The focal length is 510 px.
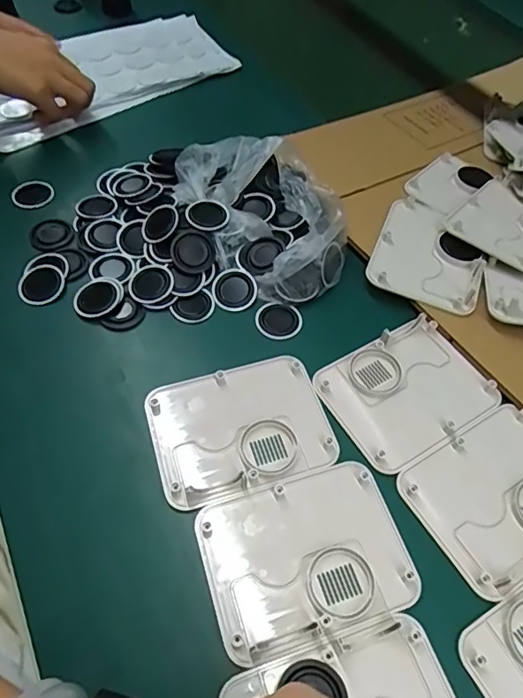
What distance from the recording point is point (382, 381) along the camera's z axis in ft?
1.330

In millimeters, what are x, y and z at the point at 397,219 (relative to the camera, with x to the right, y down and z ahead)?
(132, -125, 497)

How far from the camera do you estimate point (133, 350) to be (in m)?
0.418

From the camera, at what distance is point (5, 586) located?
42.9 centimetres

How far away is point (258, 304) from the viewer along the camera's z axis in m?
0.444

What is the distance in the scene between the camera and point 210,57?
671 millimetres

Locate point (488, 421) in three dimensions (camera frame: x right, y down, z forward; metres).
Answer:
(0.172, 0.055, 0.389)

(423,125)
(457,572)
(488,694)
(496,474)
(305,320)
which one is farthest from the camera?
(423,125)

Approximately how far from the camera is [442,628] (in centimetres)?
30.8

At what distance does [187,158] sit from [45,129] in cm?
19.8

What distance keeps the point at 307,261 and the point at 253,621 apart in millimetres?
269

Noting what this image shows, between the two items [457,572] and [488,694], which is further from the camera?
[457,572]

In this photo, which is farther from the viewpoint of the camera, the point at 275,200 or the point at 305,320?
the point at 275,200

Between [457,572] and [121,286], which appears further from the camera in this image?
[121,286]

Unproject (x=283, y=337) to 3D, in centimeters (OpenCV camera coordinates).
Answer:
(1.8, -1.0, 42.8)

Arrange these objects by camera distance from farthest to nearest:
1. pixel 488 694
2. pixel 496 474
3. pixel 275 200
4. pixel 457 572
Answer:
pixel 275 200
pixel 496 474
pixel 457 572
pixel 488 694

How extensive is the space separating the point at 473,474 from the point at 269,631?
177mm

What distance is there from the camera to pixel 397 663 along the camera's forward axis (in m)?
0.296

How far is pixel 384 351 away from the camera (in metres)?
0.415

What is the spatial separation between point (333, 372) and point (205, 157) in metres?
0.246

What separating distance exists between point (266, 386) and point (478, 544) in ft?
0.593

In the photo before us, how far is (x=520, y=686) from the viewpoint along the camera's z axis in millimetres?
294

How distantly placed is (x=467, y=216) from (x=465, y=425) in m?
0.216
